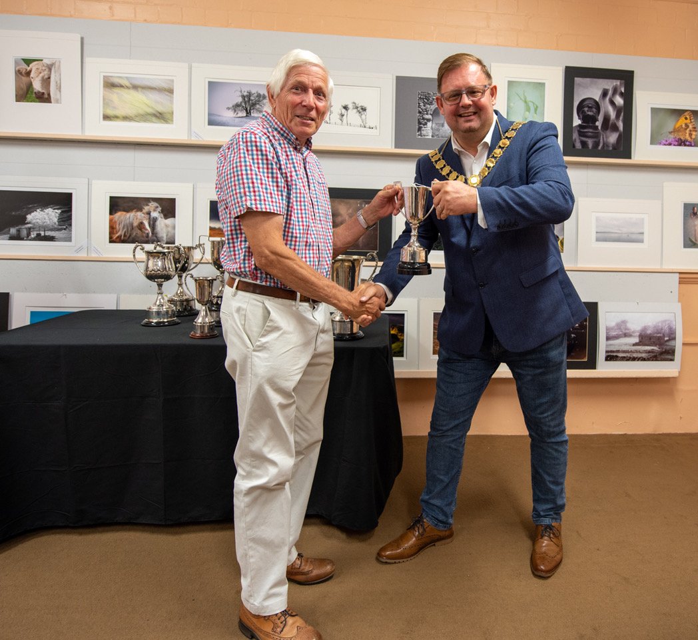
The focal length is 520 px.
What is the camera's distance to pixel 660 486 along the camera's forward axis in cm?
296

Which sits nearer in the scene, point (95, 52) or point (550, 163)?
point (550, 163)

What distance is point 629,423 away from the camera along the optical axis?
3828mm

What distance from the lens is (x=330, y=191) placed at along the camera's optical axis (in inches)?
136

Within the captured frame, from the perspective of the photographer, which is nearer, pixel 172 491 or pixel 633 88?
pixel 172 491

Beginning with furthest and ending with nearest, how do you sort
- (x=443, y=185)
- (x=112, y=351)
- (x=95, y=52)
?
1. (x=95, y=52)
2. (x=112, y=351)
3. (x=443, y=185)

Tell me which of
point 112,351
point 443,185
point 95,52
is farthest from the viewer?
point 95,52

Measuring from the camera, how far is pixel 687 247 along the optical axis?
12.2ft

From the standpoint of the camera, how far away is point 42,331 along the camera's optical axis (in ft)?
8.05

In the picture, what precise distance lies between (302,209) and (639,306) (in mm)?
3006

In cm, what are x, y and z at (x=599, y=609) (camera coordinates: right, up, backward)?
(92, -106, -191)

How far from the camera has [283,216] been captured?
5.26ft

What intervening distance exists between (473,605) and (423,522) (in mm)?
436

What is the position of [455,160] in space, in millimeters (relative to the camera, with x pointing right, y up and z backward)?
(432, 649, -2115)

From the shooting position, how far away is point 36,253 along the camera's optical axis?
336 centimetres

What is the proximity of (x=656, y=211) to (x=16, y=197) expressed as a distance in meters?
4.30

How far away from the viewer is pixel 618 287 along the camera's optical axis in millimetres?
3684

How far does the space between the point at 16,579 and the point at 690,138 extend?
4659 mm

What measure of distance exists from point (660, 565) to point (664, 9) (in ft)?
11.8

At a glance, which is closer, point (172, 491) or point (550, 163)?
point (550, 163)

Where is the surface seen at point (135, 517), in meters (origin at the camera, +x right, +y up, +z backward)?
(-0.97, -0.90, -2.37)

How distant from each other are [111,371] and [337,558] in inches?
49.7

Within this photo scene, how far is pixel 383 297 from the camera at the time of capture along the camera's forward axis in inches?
83.5
